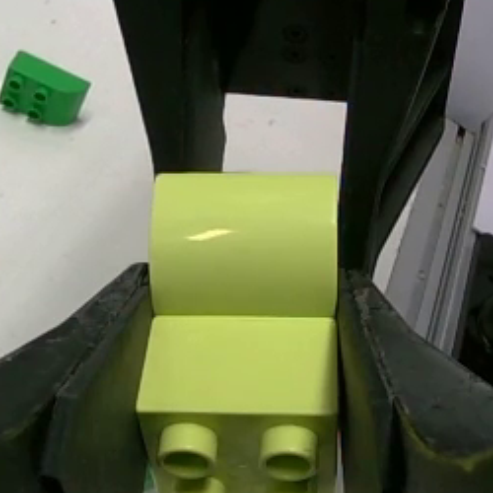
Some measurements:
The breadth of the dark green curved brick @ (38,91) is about 48 mm.
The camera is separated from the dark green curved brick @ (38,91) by 468 mm.
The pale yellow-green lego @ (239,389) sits 120 mm from the camera.
